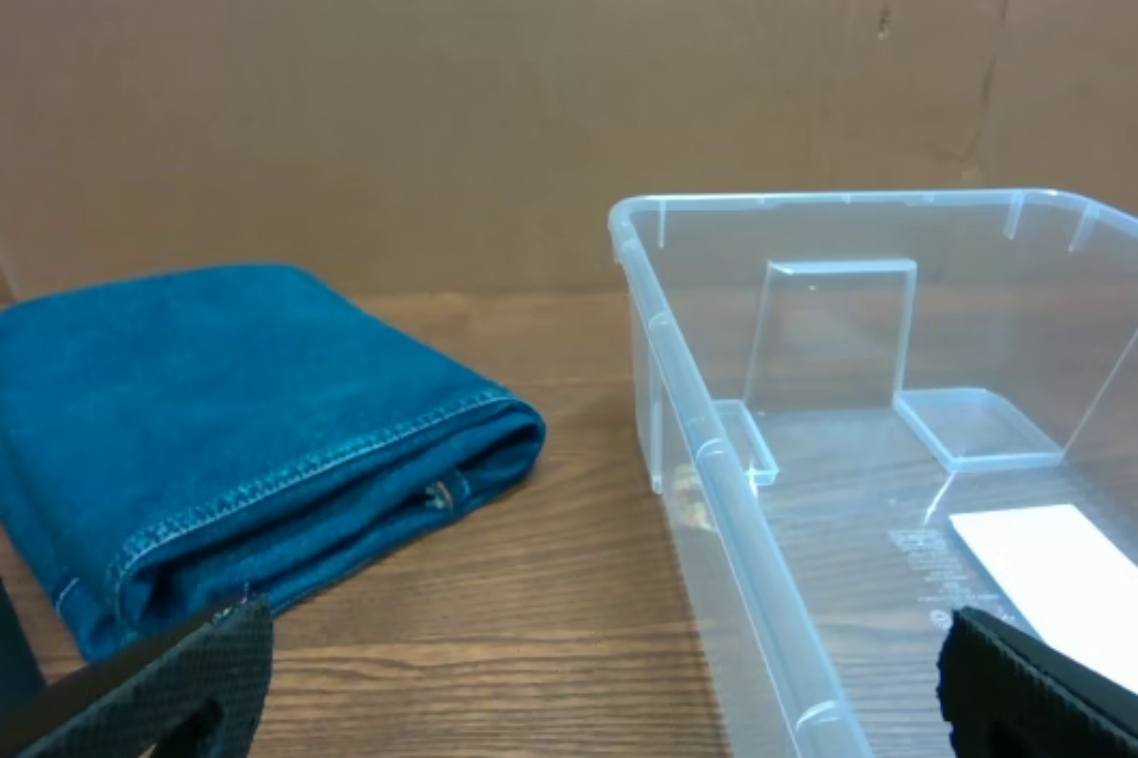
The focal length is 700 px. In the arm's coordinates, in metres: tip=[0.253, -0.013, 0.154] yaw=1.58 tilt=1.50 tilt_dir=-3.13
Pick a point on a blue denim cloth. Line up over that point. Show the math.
Blue denim cloth: pixel (222, 439)
Where the gripper would land: below the image
Gap right in the image ≈ -0.172 m
Gap up in the image ≈ 0.195 m
Image right, in the arm's axes = (cos(yaw), sin(yaw)) = (cos(1.58), sin(1.58)) = (-0.009, 1.000)
Image up, in the arm's axes = (-sin(yaw), cos(yaw)) = (-1.000, -0.009)
Move = gap right × image right + gap up × image up = -0.172 × (-0.009, 1.000) + 0.195 × (-1.000, -0.009) = (-0.193, -0.174) m
Target = tip + move = (0.253, -0.013) + (-0.193, -0.174) = (0.060, -0.187) m
Length of the move = √((-0.193)² + (-0.174)²) = 0.260 m
Lined up already (within 0.02 m)? 0.260 ≥ 0.02, so no
